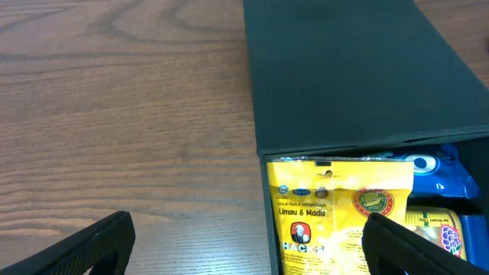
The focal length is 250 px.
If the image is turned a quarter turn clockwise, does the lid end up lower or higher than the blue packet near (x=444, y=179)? Higher.
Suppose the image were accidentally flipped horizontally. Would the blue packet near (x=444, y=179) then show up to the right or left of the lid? Left.
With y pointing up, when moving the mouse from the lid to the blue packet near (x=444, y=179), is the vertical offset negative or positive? Negative.
